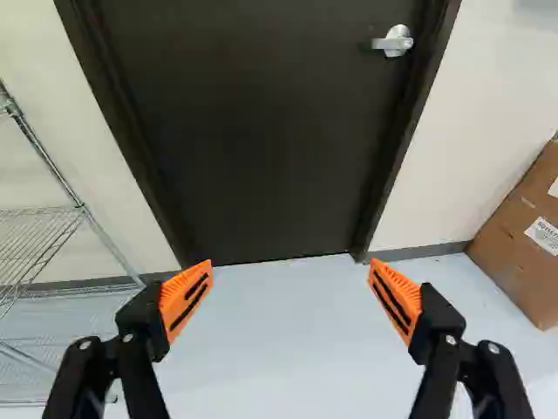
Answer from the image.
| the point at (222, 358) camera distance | 80.2 centimetres |
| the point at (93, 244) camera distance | 89.6 centimetres |
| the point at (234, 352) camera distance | 81.8 centimetres |
